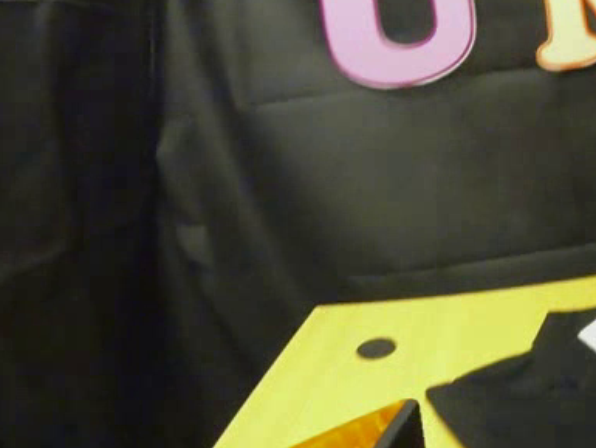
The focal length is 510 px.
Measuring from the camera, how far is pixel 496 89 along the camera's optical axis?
677mm

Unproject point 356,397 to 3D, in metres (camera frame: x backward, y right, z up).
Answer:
(-0.458, 0.042, -0.191)

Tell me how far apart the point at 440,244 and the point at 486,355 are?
379mm

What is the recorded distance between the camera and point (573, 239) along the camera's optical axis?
2.331ft

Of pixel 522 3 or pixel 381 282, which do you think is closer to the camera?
pixel 522 3

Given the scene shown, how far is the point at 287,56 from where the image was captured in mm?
820

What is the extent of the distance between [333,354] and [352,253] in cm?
35.9

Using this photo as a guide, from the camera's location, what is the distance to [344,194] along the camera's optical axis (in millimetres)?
850

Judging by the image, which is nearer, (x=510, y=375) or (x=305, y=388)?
(x=510, y=375)

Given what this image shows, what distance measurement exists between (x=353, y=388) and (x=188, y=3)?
82.7 cm

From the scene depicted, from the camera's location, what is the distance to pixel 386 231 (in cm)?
84.2

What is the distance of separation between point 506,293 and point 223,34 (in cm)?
71.0

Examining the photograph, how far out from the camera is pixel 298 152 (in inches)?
33.89

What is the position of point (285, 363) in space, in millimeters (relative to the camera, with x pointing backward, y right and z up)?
(-561, -27, -180)

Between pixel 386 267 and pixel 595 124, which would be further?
pixel 386 267

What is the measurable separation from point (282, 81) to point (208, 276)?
16.34 inches

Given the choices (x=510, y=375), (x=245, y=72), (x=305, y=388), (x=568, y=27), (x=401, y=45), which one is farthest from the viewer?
(x=245, y=72)

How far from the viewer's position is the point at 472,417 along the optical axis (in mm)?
355

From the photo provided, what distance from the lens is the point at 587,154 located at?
0.651m

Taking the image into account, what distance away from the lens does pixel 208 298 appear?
3.031 feet

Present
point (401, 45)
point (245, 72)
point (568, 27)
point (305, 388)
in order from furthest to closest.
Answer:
point (245, 72), point (401, 45), point (568, 27), point (305, 388)

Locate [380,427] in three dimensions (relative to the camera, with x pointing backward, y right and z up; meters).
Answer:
(-0.127, 0.017, -0.064)

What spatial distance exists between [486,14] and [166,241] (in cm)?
69.1
